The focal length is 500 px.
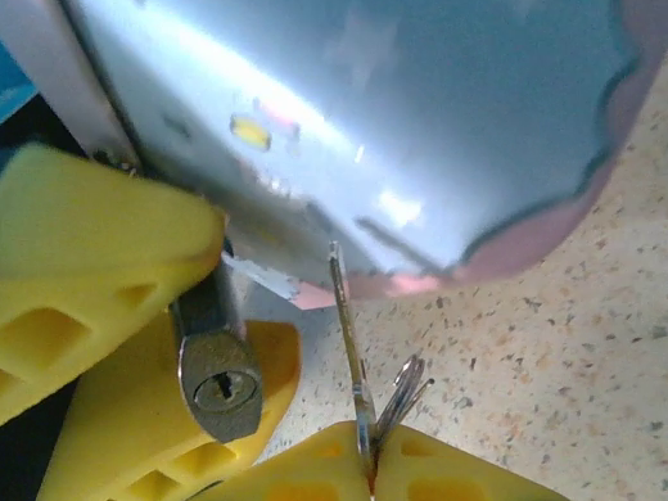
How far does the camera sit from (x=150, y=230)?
83mm

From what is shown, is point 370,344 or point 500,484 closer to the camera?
point 500,484

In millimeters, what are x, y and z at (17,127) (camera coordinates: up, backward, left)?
(34, -145, 87)

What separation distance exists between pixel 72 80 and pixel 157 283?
0.034m

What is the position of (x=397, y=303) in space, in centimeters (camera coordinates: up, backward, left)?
(-2.1, -19.6, -2.5)

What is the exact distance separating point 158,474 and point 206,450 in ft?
0.037

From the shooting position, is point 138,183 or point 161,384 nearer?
point 138,183

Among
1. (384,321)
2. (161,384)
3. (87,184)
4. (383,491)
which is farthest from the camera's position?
(384,321)

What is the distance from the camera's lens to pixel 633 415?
0.103m

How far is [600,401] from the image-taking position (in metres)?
0.110

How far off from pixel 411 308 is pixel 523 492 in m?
0.123

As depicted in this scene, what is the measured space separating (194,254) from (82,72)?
32 millimetres

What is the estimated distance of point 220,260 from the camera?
0.088 meters

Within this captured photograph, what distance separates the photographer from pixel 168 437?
10.2 centimetres

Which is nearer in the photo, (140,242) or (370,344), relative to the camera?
(140,242)

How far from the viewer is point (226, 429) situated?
0.307ft

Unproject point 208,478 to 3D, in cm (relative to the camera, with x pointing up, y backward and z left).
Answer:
(-5.0, -11.0, 2.7)

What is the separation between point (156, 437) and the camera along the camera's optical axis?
0.103 meters

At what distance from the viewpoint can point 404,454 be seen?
7.8 cm

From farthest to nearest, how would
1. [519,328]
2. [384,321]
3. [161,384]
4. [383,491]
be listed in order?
1. [384,321]
2. [519,328]
3. [161,384]
4. [383,491]

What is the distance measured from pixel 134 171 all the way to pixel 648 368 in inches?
4.45

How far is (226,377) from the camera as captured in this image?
0.285 feet

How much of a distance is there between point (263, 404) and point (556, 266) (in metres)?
0.088
